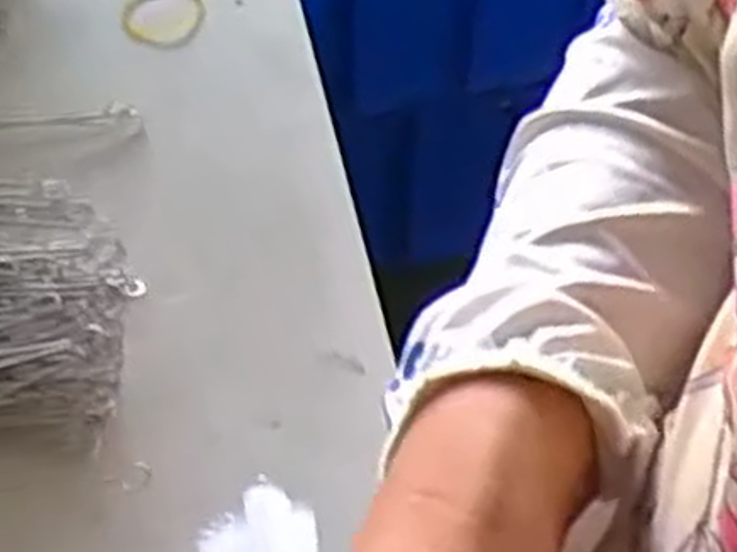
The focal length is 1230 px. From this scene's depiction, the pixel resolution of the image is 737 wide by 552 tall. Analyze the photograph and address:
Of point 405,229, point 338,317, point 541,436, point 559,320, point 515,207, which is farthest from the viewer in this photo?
point 405,229

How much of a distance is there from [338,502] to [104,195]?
0.161 meters

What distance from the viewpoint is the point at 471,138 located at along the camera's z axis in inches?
45.99

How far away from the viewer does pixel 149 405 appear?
15.83 inches

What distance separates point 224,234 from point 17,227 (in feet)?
0.242

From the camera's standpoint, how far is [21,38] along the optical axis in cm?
52.4

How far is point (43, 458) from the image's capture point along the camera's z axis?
15.23 inches

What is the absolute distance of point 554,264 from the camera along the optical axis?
11.01 inches

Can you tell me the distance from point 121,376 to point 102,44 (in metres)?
0.180

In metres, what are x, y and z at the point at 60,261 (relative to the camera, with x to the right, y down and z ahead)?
(-0.105, -0.005, 0.421)

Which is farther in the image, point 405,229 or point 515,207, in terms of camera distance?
point 405,229

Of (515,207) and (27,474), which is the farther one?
(27,474)

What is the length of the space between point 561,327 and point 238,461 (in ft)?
0.539

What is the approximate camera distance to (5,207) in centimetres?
44.9

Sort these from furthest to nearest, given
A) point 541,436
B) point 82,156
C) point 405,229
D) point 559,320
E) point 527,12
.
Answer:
1. point 405,229
2. point 527,12
3. point 82,156
4. point 559,320
5. point 541,436

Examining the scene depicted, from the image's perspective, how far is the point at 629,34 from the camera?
0.333 metres

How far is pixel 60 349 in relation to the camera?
400 mm

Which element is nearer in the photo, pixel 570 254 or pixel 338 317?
pixel 570 254

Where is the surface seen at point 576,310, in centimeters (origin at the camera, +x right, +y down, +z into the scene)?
(4.5, 0.8, 26.5)

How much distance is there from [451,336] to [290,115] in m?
0.243

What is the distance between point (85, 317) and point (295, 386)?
73 millimetres

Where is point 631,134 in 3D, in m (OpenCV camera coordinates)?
(0.068, -0.037, 0.318)

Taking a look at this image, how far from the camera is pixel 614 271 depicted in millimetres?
281
